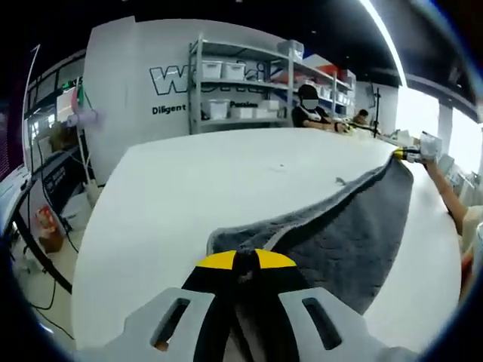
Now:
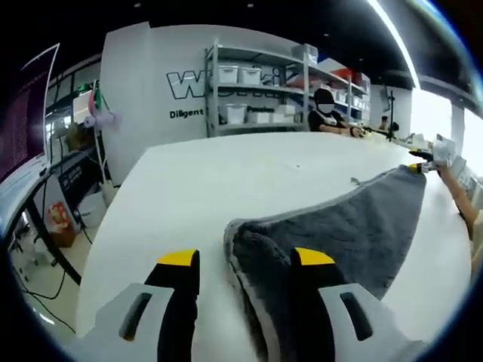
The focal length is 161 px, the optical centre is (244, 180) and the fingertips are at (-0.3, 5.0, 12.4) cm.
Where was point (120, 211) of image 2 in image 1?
[104, 217]
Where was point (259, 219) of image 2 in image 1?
[240, 226]
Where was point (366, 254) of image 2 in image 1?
[353, 262]
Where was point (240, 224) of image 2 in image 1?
[220, 233]
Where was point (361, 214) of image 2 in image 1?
[348, 218]
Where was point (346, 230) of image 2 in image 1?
[332, 236]
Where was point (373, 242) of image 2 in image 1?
[361, 248]
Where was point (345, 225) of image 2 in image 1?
[331, 230]
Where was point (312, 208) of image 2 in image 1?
[296, 213]
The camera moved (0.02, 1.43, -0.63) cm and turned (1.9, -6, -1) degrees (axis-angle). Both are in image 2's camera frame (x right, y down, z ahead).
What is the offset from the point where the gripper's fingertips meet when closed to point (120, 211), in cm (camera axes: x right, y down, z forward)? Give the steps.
Match in image 1: (104, 217)
Lens distortion: too large to triangulate
Depth by eye ≈ 23.6 cm
Right of the camera ≈ -23.8 cm
Down from the camera ≈ 5.9 cm
Offset = (right, down, depth) - fingertips = (-23.8, 5.9, 23.6) - (-0.3, 5.0, 12.4) = (-23.5, 0.9, 11.2) cm
If I closed now, would that point be between the fingertips? no
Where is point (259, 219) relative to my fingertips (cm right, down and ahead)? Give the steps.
Match in image 1: (240, 226)
Lens distortion: small
Corrected for the turn = (240, 226) rotated by (-1.9, 6, 1) degrees = (256, 232)
Parallax in y = 232 - 219 = 13 px
Pixels from centre = 232 - 180 = 52 px
Depth = (focal length * move down - pixels from centre * move ahead) / parallax = (161 * 1.43 - 52 * (-0.63)) / 13 = (230.23 - (-32.76)) / 13 = 262.99 / 13 = 20.2 cm
Right of the camera ≈ 2.0 cm
Down from the camera ≈ 5.0 cm
Offset = (right, down, depth) - fingertips = (2.0, 5.0, 20.2) - (-0.3, 5.0, 12.4) = (2.3, 0.0, 7.8) cm
If I closed now, would that point be between the fingertips? no
